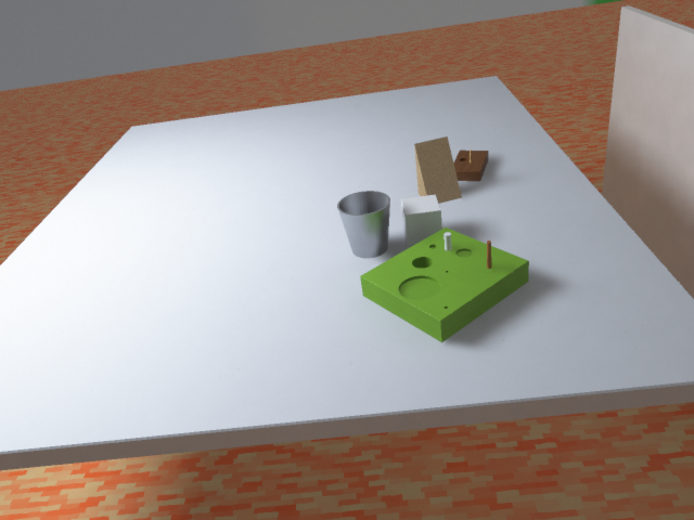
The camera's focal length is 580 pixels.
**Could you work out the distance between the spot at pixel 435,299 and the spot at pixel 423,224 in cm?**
19.0

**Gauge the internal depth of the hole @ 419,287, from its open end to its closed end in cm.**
0.4

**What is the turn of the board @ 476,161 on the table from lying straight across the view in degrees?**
70

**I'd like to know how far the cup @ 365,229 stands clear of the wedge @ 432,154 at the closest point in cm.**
13.1

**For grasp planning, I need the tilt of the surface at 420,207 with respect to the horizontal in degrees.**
1

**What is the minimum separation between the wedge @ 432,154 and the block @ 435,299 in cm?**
13.9

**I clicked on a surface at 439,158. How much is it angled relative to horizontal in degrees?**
61

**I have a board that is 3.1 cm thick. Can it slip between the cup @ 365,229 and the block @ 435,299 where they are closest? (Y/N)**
Y

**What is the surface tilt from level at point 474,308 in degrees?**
90

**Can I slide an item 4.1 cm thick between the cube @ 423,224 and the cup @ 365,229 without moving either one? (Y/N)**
N

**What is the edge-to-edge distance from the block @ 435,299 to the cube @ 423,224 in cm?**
1.5

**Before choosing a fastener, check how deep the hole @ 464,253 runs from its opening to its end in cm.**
0.3

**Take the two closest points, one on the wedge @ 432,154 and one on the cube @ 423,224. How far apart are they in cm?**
6.9

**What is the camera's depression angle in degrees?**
32

